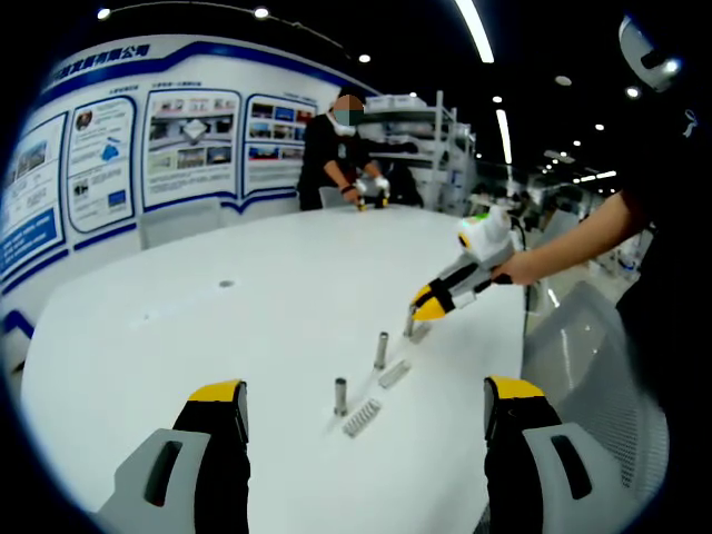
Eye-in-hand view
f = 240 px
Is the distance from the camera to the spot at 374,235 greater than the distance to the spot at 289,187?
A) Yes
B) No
B

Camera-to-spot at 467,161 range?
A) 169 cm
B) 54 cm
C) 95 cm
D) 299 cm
D

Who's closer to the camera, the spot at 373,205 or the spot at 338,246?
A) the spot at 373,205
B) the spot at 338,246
B

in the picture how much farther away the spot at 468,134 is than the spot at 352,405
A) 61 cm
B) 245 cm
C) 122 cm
B

